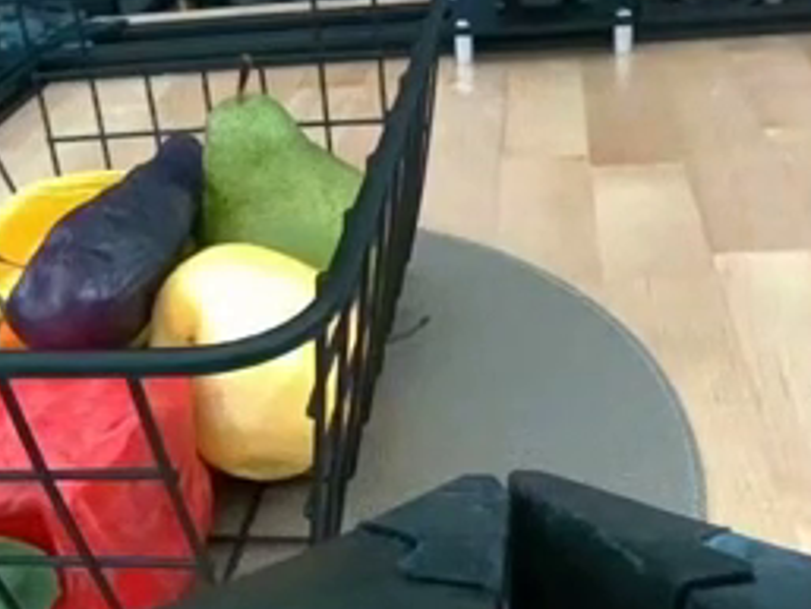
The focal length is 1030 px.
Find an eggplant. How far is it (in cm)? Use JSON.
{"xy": [118, 244], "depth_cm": 31.5}
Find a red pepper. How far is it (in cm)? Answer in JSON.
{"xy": [42, 478], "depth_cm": 22.0}
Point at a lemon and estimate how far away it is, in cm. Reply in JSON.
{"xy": [254, 424], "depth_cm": 31.0}
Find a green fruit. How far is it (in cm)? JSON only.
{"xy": [279, 168], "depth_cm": 37.0}
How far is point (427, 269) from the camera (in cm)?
45.4
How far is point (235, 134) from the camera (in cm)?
37.2
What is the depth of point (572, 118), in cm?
59.8
